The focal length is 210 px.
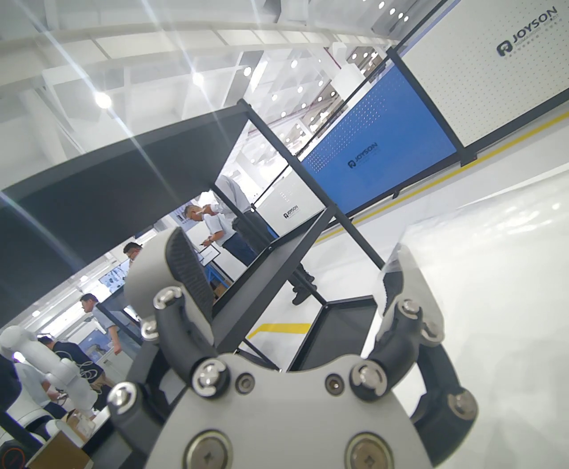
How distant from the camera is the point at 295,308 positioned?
191.0cm

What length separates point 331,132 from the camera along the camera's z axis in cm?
223.3

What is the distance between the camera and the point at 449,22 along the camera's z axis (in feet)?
4.32

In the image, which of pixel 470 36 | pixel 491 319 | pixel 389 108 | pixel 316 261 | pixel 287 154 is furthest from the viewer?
pixel 316 261

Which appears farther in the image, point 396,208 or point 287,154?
point 396,208

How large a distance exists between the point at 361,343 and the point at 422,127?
1.97 meters

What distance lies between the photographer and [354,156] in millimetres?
2254

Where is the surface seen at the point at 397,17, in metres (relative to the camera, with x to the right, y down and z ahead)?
(2.579, -5.235, 4.676)

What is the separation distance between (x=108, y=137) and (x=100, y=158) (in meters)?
3.99

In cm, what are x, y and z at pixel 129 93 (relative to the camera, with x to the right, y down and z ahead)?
(-272.0, -239.4, 339.7)

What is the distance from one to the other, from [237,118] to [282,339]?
1581mm

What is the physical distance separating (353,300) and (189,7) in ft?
16.98

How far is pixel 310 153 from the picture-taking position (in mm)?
2510

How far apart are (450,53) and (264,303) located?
2171 mm

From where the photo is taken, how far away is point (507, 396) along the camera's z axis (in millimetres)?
130

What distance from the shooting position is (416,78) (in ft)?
5.32

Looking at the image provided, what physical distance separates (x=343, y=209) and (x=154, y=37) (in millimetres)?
4158

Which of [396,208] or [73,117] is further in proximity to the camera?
[73,117]

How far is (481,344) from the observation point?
0.17 m

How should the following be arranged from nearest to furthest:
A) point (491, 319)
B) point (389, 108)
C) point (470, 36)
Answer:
point (491, 319)
point (470, 36)
point (389, 108)

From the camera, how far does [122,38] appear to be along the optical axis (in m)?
2.92

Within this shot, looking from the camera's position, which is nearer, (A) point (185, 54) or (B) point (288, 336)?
(B) point (288, 336)

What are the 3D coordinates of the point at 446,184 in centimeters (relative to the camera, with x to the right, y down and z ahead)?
(134.5, -43.1, 177.7)
